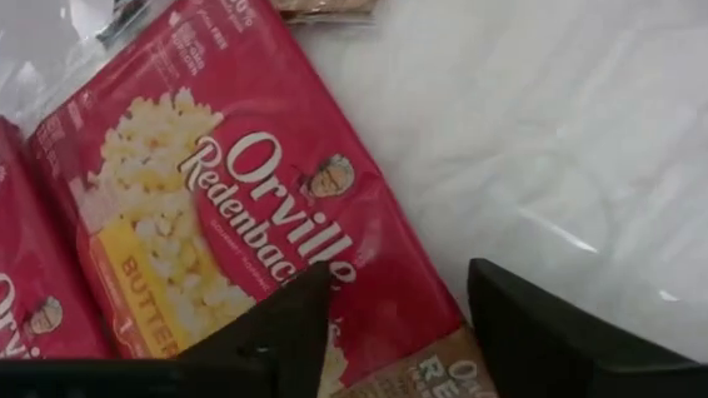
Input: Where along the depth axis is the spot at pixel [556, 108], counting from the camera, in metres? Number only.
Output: 0.110
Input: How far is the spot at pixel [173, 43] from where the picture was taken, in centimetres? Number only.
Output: 12.4
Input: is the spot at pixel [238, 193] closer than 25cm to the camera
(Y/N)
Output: Y
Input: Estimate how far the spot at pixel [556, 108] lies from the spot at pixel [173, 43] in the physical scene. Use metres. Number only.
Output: 0.114
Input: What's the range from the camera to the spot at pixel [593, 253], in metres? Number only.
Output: 0.102
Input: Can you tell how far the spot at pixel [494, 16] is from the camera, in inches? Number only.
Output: 4.7
